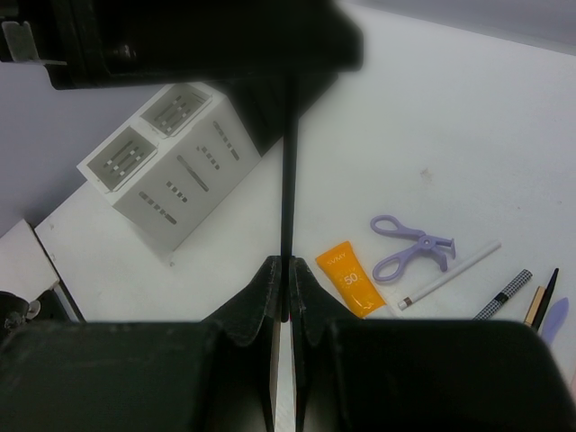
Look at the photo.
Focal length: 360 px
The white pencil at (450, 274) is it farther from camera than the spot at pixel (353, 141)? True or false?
false
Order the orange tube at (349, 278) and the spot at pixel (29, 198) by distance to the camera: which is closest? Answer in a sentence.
The orange tube at (349, 278) is closer.
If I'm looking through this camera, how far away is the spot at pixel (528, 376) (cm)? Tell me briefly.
Around 3.0 centimetres.
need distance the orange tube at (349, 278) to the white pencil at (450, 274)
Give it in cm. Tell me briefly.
Estimated: 10.4 centimetres.
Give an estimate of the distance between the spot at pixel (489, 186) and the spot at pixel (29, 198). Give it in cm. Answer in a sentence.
That's roughly 72.5 centimetres.
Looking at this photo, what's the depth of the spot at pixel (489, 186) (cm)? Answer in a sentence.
I'd estimate 40.8 centimetres.
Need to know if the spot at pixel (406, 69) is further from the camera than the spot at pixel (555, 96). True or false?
true
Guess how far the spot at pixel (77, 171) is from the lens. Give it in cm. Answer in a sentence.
That's 65.7 centimetres.
